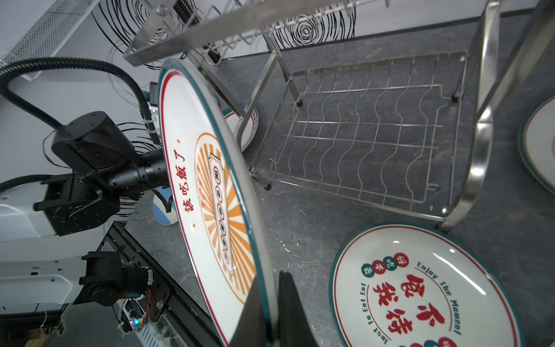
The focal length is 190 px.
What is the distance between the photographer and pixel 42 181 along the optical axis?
0.27 meters

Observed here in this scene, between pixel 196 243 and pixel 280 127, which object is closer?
pixel 196 243

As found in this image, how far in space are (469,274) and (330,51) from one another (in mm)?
538

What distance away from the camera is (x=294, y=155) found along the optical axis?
0.45 meters

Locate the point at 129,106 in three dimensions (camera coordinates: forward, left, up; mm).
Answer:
(662, 487, 213)

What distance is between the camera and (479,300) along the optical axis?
0.758ft

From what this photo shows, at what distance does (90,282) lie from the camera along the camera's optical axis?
1.180ft

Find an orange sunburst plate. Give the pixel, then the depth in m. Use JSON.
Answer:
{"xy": [210, 192], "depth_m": 0.166}

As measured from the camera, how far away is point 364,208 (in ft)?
1.12

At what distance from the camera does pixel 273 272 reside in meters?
0.07

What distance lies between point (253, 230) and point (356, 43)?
0.61 metres

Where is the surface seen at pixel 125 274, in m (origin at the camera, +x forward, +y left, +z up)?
(0.431, 0.327, -0.215)

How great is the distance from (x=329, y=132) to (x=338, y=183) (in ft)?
0.40

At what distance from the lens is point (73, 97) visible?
553mm

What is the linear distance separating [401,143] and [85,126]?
490 millimetres

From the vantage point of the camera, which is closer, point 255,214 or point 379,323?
point 255,214

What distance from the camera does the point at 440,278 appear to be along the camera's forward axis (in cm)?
25.9

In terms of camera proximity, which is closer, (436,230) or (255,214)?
(255,214)
